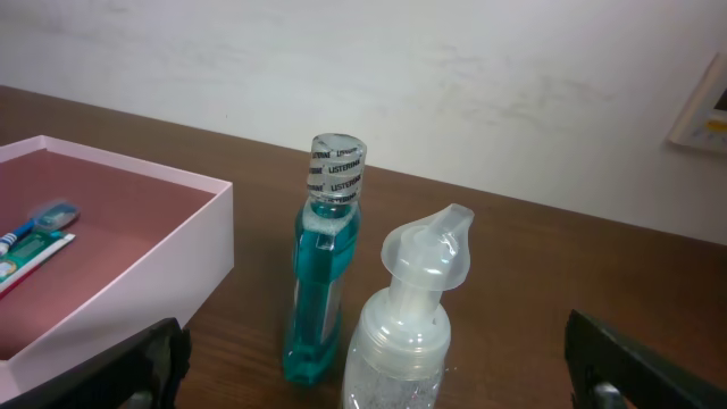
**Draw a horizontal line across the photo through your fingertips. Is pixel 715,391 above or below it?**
Below.

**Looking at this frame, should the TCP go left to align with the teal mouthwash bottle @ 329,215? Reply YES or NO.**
YES.

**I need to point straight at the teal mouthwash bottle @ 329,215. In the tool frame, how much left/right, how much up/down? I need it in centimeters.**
left 2; down 2

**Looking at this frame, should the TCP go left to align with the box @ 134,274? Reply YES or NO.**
YES.

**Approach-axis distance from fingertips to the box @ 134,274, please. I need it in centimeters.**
10

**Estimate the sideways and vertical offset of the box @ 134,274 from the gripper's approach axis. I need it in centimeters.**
left 13; down 6

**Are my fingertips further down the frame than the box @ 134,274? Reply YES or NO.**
YES.

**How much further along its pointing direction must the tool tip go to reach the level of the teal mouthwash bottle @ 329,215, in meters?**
0.12

